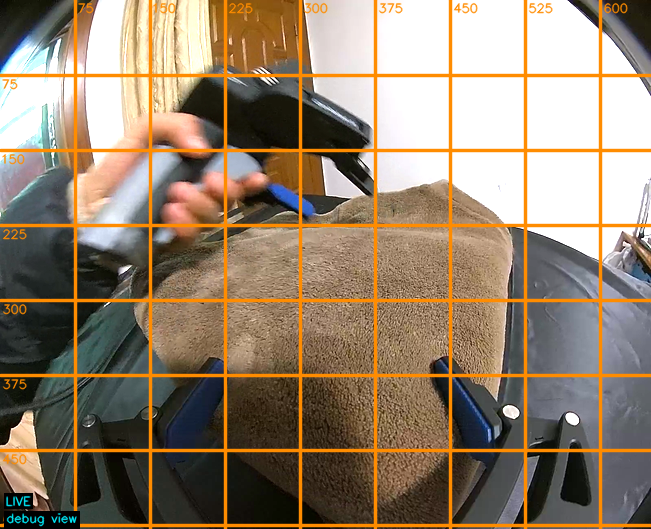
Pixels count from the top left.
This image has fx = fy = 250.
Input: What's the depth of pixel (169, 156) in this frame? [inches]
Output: Approx. 4.1 inches.
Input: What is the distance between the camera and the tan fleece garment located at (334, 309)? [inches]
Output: Approx. 5.2 inches.
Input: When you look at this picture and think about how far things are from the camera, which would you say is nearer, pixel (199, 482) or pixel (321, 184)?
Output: Pixel (199, 482).
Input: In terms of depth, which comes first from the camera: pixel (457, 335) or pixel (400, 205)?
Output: Pixel (457, 335).
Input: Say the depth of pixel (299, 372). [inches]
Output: Approx. 4.3 inches.
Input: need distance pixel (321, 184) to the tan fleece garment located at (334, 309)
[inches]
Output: Approx. 73.3 inches.
